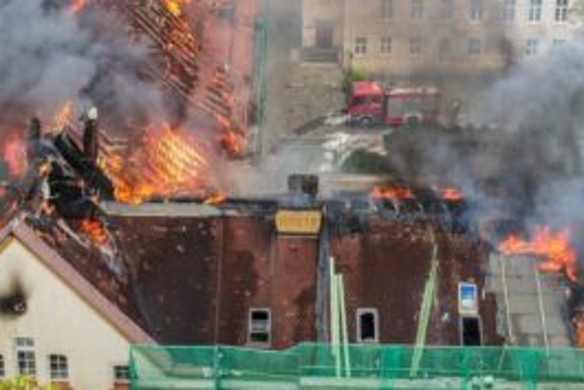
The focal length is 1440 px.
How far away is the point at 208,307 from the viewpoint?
29.9m

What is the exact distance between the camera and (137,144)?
35.6 meters

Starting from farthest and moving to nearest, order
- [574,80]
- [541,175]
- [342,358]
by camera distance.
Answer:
1. [574,80]
2. [541,175]
3. [342,358]

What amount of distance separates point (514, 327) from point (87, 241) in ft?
29.1

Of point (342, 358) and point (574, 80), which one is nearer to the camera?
point (342, 358)

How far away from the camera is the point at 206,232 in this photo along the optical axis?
30.7 meters

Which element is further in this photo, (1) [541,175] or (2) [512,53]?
(2) [512,53]

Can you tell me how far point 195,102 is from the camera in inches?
1594

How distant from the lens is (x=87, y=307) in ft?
90.8

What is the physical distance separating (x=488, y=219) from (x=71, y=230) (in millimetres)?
8967

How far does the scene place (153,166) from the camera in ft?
117

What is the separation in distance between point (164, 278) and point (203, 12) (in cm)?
1969

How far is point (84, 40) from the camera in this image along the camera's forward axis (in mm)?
36026

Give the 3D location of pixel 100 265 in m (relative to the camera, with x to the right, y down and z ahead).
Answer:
(-3.87, 1.42, 29.06)

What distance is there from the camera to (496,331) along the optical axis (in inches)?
1159

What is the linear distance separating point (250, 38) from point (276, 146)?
3.99 metres

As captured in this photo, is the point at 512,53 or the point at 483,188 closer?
the point at 483,188

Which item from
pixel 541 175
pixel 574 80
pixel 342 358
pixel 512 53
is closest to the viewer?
pixel 342 358

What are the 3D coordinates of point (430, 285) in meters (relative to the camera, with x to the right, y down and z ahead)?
(2.86, 1.85, 29.87)

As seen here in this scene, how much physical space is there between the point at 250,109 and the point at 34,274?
70.3 ft

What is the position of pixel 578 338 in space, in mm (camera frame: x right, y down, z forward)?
(5827, 2902, 29662)

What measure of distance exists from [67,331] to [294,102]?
28.1 metres

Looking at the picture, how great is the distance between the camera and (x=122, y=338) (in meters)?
28.1
